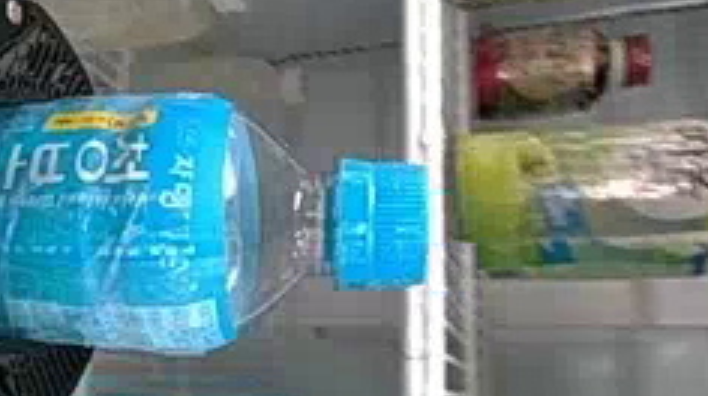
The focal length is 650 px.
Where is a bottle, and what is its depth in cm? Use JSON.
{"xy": [109, 223], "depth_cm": 13.7}
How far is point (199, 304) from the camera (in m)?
0.143
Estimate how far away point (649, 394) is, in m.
0.528
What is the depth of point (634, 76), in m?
0.467
